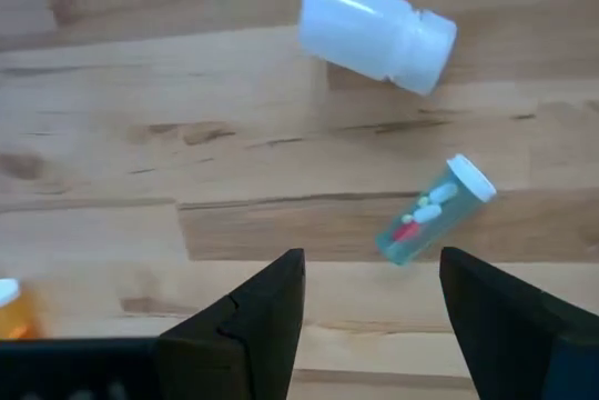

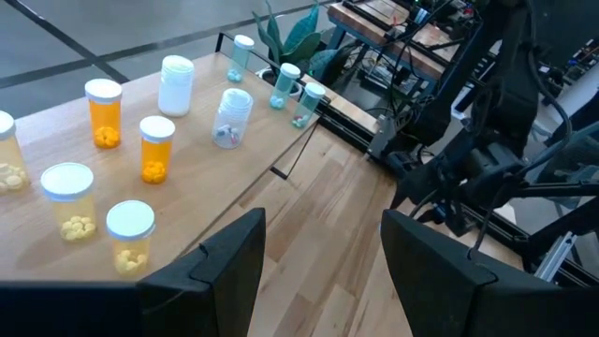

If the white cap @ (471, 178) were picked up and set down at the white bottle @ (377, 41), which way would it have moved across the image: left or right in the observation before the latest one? left
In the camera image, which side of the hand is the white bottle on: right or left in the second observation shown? left
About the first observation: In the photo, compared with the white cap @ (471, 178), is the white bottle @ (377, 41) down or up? up
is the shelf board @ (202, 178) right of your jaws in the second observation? no
